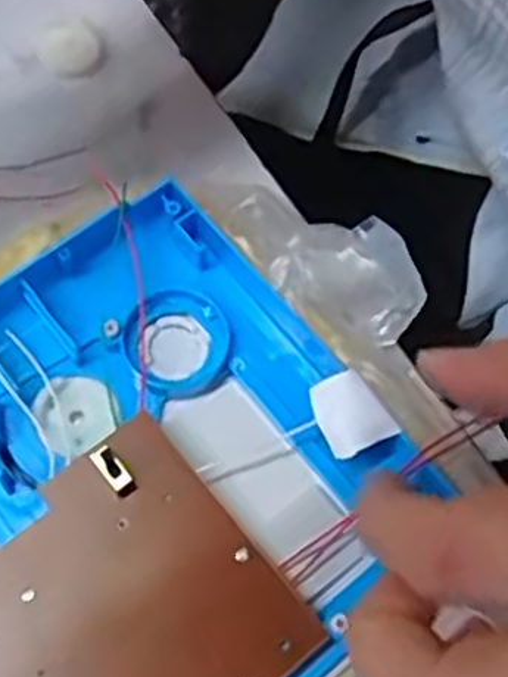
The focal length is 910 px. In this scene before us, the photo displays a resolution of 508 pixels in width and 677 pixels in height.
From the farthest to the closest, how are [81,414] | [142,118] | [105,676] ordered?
[142,118], [81,414], [105,676]

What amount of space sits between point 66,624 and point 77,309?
0.288 ft

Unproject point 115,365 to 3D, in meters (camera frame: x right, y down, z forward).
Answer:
(-0.039, 0.008, 0.255)

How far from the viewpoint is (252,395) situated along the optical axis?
262 mm

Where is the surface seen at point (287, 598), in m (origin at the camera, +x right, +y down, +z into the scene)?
(0.008, 0.064, 0.230)

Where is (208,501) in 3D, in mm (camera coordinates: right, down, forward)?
(-12, 42, 239)

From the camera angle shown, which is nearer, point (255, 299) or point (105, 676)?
point (105, 676)

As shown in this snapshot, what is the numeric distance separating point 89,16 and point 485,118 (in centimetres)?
15.5

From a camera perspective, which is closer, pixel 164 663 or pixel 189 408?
pixel 164 663

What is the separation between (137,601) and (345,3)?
1.021 ft

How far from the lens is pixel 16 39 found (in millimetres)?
343

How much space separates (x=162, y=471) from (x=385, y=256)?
9.1 centimetres

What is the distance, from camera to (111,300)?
0.263 meters

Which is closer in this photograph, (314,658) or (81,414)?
(314,658)

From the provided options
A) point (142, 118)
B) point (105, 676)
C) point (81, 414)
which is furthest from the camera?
point (142, 118)

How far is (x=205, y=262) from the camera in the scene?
0.879 ft

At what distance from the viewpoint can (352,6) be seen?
425 mm

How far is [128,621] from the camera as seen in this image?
0.741 feet

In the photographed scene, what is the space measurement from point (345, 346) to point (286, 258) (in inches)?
1.22

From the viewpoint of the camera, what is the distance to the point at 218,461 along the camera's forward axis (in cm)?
25.6

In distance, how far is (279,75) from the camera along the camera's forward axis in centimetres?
44.1

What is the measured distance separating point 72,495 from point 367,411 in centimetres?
7.9

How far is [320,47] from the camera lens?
432 mm
